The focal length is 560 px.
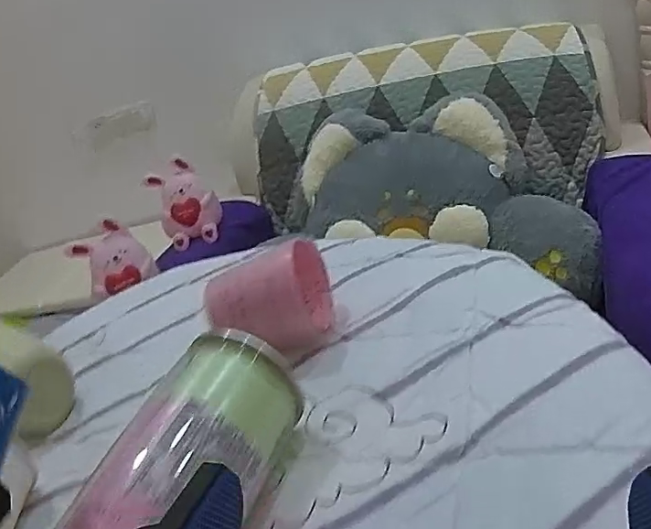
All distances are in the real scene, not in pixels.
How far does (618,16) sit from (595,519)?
3.558 feet

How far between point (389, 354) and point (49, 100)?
5.008 feet

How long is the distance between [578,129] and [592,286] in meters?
0.338

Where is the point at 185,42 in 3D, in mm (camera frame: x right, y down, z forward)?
(-354, -533, 1266)

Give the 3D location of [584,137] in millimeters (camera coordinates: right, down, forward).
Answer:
(437, -229, 888)

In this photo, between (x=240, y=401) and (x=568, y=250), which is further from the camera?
(x=568, y=250)

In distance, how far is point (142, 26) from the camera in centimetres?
127.5

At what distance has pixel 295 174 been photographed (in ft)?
3.611

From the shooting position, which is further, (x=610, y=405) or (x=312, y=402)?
(x=312, y=402)

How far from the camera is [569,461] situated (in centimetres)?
21.4

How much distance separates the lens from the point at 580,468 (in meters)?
0.208

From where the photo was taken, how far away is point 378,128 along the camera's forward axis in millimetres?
953

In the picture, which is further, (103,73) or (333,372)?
(103,73)

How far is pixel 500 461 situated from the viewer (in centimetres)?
22.7

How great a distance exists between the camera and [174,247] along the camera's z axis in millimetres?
1010

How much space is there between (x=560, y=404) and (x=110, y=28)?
142.5 centimetres

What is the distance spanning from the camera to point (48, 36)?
4.445 ft

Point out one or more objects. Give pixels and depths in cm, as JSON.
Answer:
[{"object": "pink cup", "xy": [268, 296], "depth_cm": 33.6}, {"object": "grey plush cat", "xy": [416, 182], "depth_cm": 89.1}, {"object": "diamond-patterned cushion", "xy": [433, 80], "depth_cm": 99.4}]
